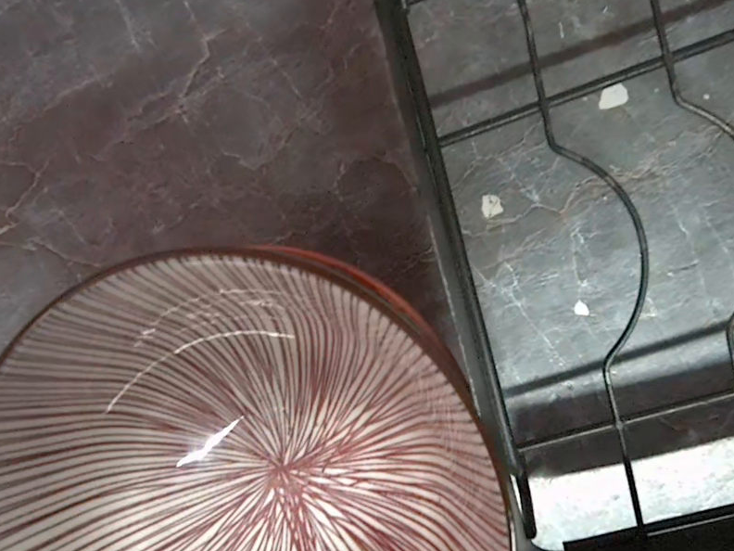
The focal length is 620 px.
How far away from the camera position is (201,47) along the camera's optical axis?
0.714 feet

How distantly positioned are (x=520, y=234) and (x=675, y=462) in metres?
0.088

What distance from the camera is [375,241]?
0.212m

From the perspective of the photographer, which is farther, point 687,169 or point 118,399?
point 687,169

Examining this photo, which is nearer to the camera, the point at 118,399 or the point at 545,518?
the point at 118,399

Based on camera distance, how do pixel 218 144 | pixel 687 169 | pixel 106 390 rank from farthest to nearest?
pixel 218 144 → pixel 687 169 → pixel 106 390

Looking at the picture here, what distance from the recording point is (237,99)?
0.217 m

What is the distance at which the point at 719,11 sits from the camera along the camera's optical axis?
0.186 m

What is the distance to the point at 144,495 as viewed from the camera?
158mm

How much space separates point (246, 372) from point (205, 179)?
0.087 m

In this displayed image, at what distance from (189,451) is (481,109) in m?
0.130

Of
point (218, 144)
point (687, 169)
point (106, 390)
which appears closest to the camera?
point (106, 390)

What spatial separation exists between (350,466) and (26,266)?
0.149 m

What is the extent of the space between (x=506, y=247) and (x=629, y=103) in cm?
5.5

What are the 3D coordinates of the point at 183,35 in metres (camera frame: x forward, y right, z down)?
(0.219, -0.060, -0.073)

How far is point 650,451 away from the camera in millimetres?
200

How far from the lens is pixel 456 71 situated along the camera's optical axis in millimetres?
203

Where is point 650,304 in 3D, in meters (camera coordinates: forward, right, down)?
(0.197, 0.092, 0.009)

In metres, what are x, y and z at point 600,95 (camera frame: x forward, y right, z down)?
(0.195, 0.072, -0.051)

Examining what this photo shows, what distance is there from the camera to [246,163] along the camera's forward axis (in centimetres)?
21.8

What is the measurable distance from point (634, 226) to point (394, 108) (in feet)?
0.277

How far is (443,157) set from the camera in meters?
0.205
